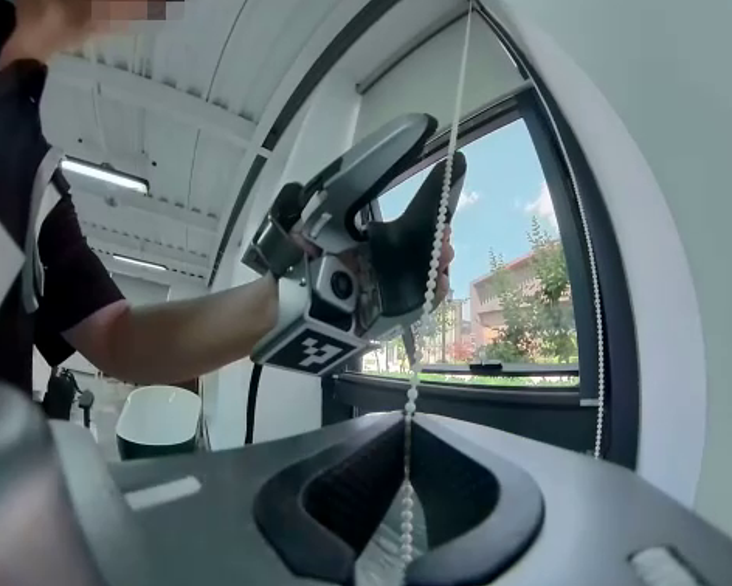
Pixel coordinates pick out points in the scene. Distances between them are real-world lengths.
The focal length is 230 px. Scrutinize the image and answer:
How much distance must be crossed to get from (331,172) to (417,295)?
10.3cm

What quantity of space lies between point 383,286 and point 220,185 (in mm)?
2967

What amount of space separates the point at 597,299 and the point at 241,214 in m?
3.085

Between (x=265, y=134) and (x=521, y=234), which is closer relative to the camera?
(x=521, y=234)

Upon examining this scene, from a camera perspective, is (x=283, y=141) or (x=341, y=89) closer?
(x=341, y=89)

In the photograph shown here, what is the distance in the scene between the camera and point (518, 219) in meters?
0.514

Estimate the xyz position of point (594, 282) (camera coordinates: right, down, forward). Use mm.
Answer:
(331, -19, 246)

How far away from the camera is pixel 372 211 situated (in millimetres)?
941

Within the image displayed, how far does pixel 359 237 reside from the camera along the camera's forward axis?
0.183 m

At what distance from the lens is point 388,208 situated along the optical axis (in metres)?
0.907

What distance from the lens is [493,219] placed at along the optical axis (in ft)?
1.874

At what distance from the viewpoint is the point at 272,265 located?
167mm

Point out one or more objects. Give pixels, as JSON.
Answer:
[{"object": "chain", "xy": [442, 220]}, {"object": "pale blind", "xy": [436, 73]}]

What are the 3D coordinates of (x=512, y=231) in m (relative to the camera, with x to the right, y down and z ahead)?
(0.377, -0.166, 0.529)

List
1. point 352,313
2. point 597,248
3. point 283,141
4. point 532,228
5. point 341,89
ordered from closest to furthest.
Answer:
1. point 352,313
2. point 597,248
3. point 532,228
4. point 341,89
5. point 283,141

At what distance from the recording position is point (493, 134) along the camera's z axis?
567mm

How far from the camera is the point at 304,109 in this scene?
1.272 meters

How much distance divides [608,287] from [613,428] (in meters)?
0.194
